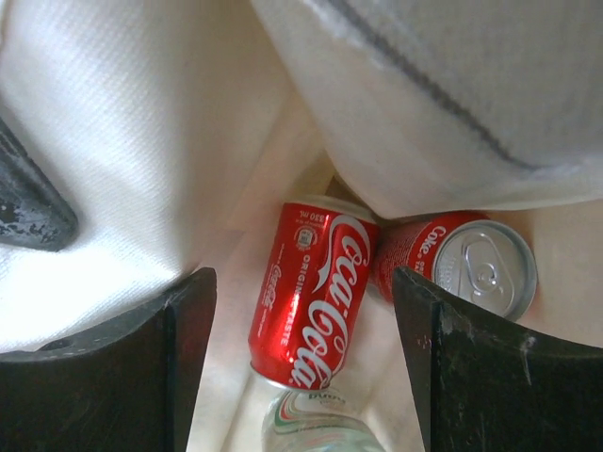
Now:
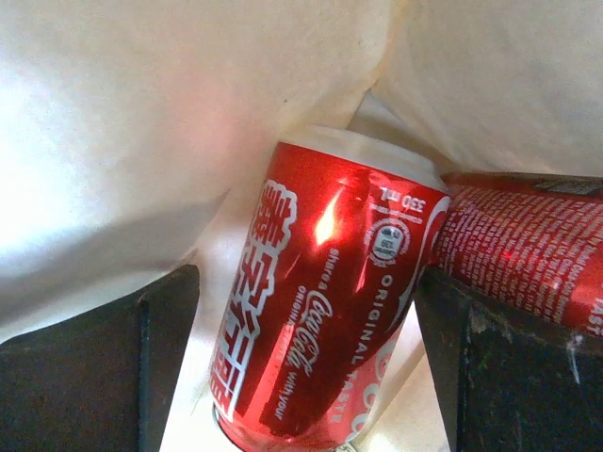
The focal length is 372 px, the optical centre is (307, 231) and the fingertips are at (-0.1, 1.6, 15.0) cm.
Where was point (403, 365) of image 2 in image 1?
[383, 370]
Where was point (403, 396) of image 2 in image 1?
[385, 397]
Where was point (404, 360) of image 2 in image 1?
[383, 365]
